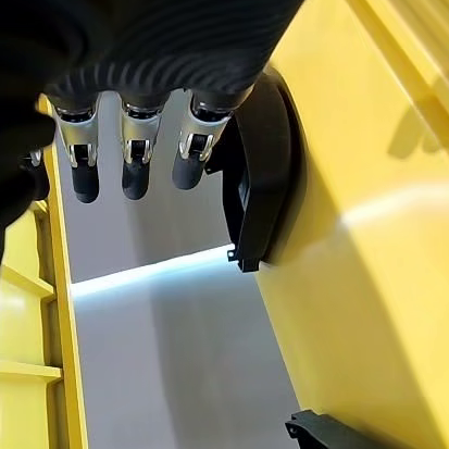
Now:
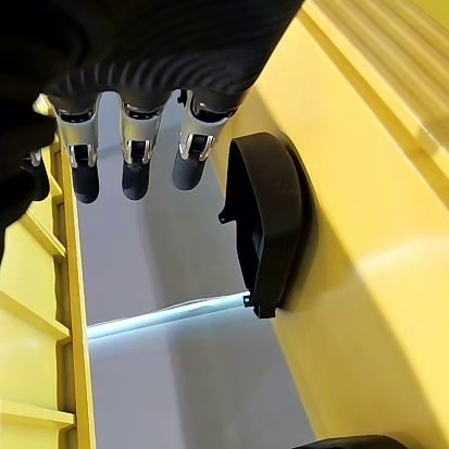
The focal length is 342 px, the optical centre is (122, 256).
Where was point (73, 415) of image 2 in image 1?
[60, 369]
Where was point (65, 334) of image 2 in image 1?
[50, 291]
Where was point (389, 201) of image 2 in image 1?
[387, 145]
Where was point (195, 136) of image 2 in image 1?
on the gripper
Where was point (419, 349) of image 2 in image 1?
[403, 302]
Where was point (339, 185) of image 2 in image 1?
[333, 128]
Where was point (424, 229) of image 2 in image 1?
[423, 176]
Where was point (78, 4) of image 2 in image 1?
on the gripper
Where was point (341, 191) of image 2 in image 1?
[335, 135]
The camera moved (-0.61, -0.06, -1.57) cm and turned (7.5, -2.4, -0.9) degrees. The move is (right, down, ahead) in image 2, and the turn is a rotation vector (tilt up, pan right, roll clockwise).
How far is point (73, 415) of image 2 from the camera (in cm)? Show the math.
Match in image 1: (60, 369)
Lens distortion: small
With the camera's turn undone = (60, 369) rotated by (-7.5, 2.4, 0.9) degrees = (70, 419)
Disparity in y = 419 − 415 = 4 px, too small to triangulate
Estimated depth ≈ 45.7 cm
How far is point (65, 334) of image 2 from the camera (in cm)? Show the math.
Match in image 1: (50, 291)
Lens distortion: small
With the camera's turn undone = (50, 291) rotated by (-7.5, 2.4, 0.9) degrees = (63, 336)
Disparity in x = 63 − 65 = -2 px, too small to triangulate
Estimated depth ≈ 50.7 cm
